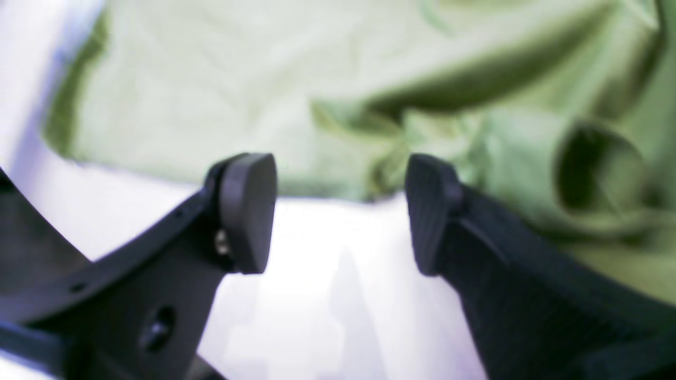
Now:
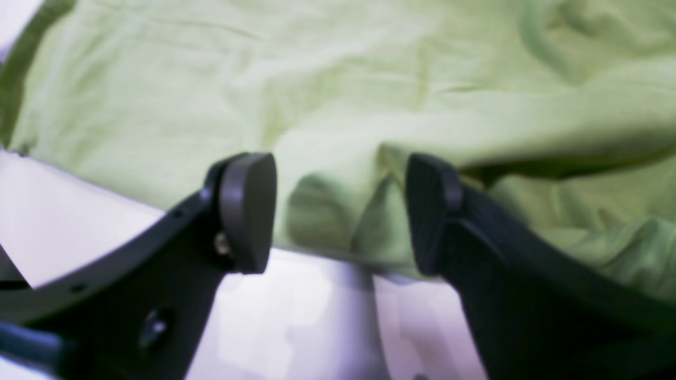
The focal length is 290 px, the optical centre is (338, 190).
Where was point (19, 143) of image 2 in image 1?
[83, 148]
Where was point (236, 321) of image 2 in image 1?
hidden
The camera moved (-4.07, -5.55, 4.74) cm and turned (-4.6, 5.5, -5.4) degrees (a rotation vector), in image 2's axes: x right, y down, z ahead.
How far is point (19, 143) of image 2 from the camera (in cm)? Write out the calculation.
In image 1: (83, 148)
Lens distortion: too large to triangulate
Depth by eye ≈ 21.7 cm
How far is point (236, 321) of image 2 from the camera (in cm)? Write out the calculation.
In image 1: hidden, so can't triangulate
Depth by eye ≈ 16.5 cm
